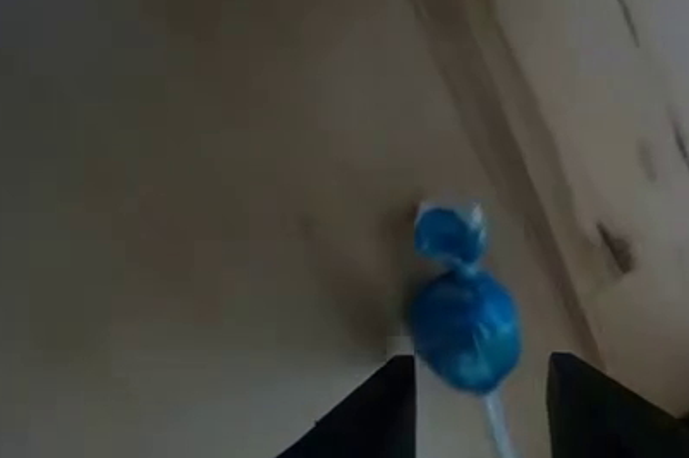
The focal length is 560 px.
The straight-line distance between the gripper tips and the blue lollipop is 12 millimeters.
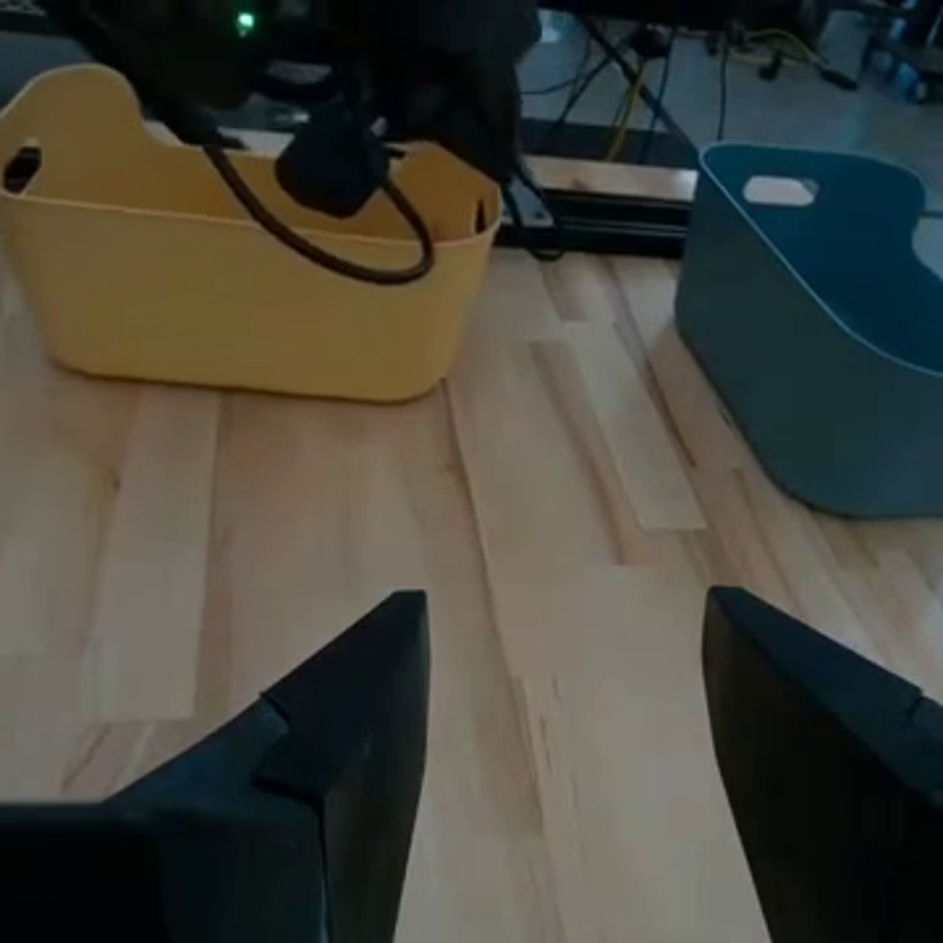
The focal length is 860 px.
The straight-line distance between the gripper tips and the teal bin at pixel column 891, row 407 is 393 millimeters.
